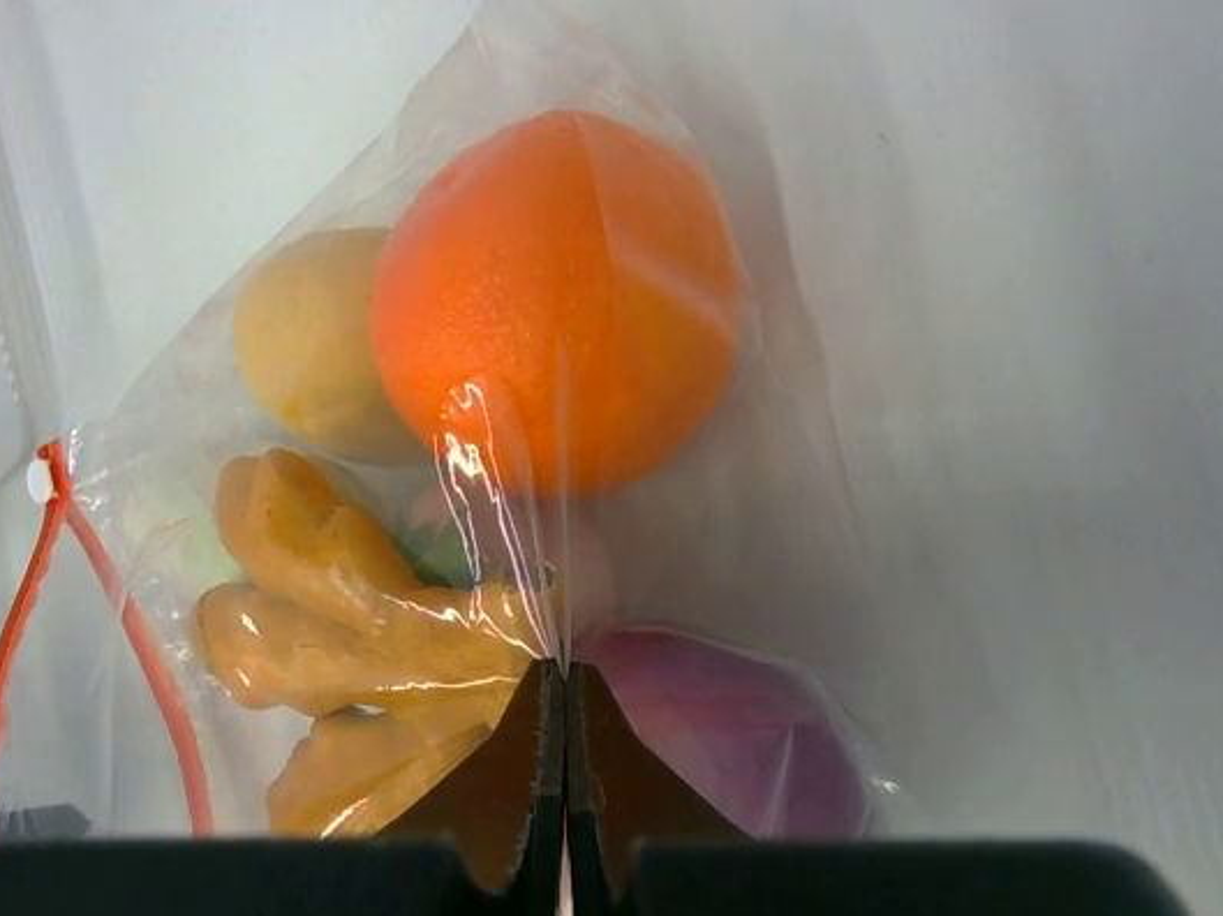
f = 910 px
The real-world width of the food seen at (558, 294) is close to 6.7 cm.
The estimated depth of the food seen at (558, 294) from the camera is 14.9 cm.
